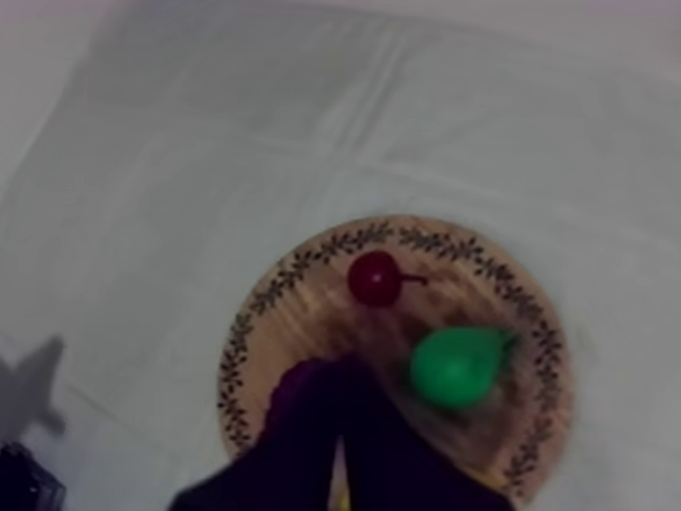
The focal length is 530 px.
The distance separating the surface at (495, 324) and the board at (297, 272) is roughly 18.5 centimeters.
The straight-line distance between the surface at (176, 408) and the surface at (563, 137) is 45.8 centimeters.
distance from the surface at (80, 453) to the surface at (434, 132) is roughly 50.1 centimeters
The camera's distance to the surface at (495, 324) comes out to 42.5 centimeters.
Measured from the camera, the board at (297, 272) is 48.9 centimeters away.
